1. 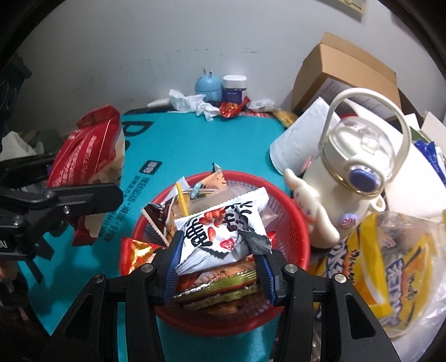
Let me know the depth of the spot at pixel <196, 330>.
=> About 4.0 inches.
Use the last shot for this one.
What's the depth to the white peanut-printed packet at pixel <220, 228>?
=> Close to 4.1 inches.
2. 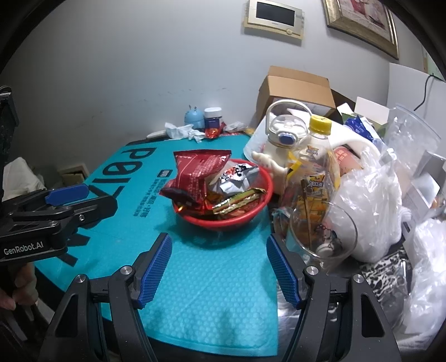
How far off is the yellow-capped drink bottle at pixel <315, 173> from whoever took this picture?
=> 7.2 inches from the camera.
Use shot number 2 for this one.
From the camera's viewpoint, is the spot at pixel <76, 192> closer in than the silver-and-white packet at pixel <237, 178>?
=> Yes
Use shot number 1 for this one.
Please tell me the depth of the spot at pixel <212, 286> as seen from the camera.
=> Somewhere near 3.8 inches.
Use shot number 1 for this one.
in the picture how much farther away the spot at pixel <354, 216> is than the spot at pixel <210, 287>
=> by 1.1 inches
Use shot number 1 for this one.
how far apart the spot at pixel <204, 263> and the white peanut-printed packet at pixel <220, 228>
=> They're about 0.9 inches apart.
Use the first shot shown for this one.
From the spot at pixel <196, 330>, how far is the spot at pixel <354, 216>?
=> Looks like 6.7 inches.
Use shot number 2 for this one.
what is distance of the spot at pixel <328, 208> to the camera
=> That's 7.7 inches.
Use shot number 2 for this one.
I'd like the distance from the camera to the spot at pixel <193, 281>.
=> I'd estimate 8.9 inches.
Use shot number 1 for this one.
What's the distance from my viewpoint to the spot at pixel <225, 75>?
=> Estimated at 17.5 inches.
